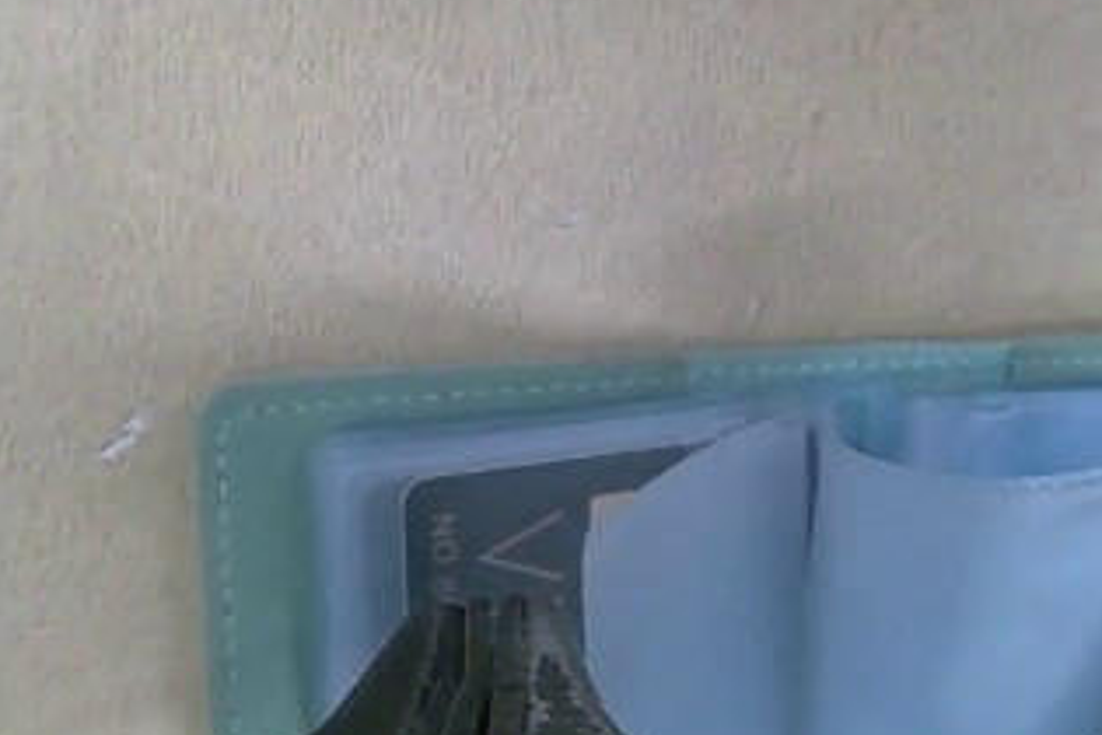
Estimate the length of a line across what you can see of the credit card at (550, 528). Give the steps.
True span ~ 1.6 cm
Opposite edges: (543, 465), (559, 597)
Span in pixels = sqrt((559 - 543)**2 + (597 - 465)**2) = 133 px
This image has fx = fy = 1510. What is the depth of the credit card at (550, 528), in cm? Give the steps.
Depth = focal length * true span / span in pixels = 1510 * 1.6 / 133 = 18.2 cm
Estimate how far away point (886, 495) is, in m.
0.18
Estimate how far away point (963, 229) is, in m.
0.19
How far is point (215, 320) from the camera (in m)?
0.16
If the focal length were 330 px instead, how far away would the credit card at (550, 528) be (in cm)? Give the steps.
Depth = focal length * true span / span in pixels = 330 * 1.6 / 133 = 4.0 cm
